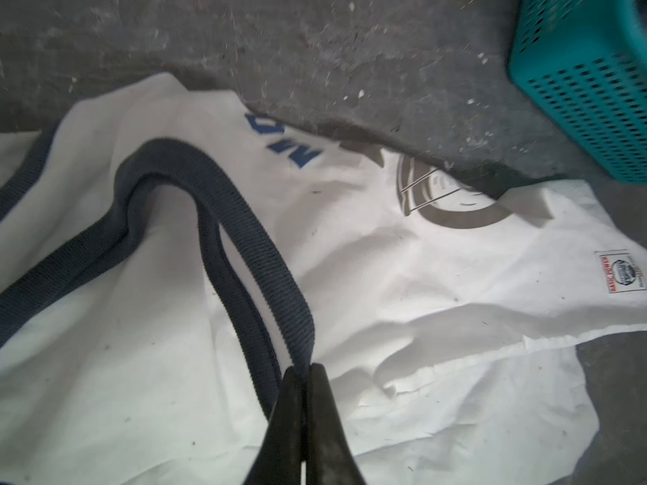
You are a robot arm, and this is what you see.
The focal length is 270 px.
1. What's the depth of pixel (424, 354) in this frame?
21.1 cm.
2. What's the depth of pixel (32, 178) in this frame?
13.0 cm.
3. What's the depth of pixel (439, 97) in this frame?
26.7 cm.
4. What's the depth of pixel (609, 414) in this frame?
40.1 cm.
5. What's the depth of pixel (544, 15) in this frame?
27.8 cm.
